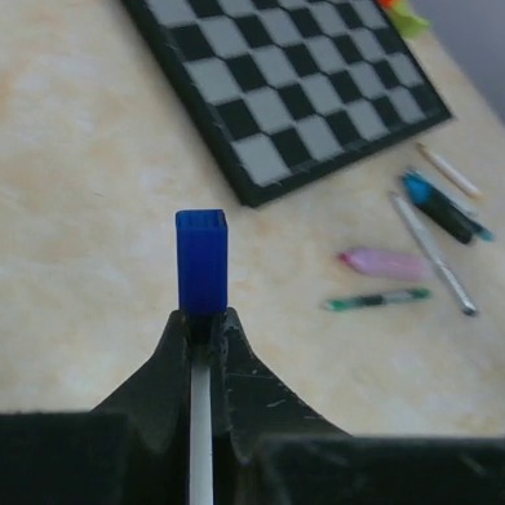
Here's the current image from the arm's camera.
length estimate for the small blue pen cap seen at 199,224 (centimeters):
2.6
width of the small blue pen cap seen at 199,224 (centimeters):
1.2
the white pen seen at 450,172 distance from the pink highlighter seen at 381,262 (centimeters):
18.6
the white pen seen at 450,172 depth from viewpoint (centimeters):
57.7
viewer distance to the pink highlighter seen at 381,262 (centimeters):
45.8
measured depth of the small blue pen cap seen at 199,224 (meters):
0.131
